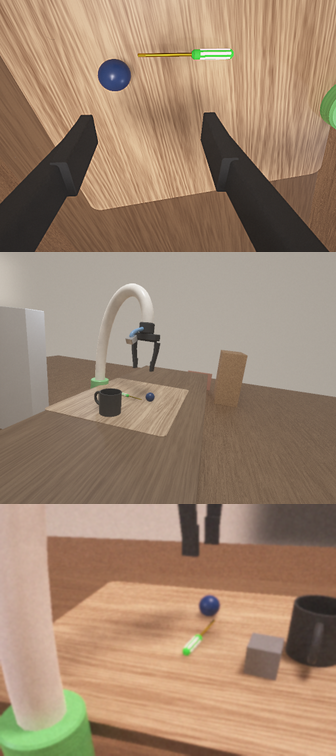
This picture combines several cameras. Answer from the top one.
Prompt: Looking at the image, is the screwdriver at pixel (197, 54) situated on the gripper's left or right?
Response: Right

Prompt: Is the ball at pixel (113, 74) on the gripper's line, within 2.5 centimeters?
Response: No

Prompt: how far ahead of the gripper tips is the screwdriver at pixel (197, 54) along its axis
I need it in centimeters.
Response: Approx. 12.1 centimeters

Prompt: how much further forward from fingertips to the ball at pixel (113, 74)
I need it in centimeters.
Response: Approx. 9.5 centimeters

